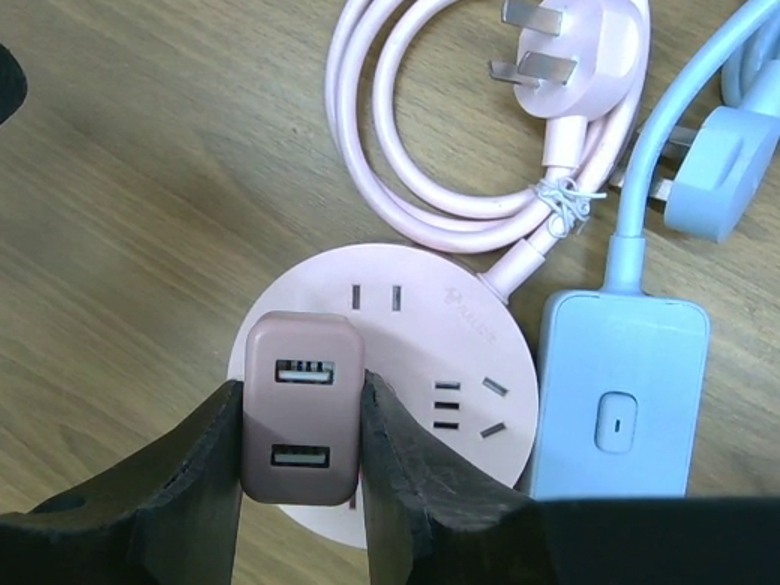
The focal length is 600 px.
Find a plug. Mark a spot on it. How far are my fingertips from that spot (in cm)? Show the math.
Where the fingertips would meet: at (303, 391), depth ≈ 14.9 cm
Plug: at (579, 41), depth ≈ 16.5 cm
Ahead = object depth - fingertip depth = 16.5 - 14.9 = 1.6 cm
Right of the fingertips ≈ 7.7 cm
Down from the fingertips ≈ -9.6 cm
Straight-line distance = √(ahead² + right² + down²) = √(1.6² + 7.7² + (-9.6)²) = 12.4 cm
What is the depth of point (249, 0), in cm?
21.3
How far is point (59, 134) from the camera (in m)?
0.234
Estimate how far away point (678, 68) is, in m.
0.186
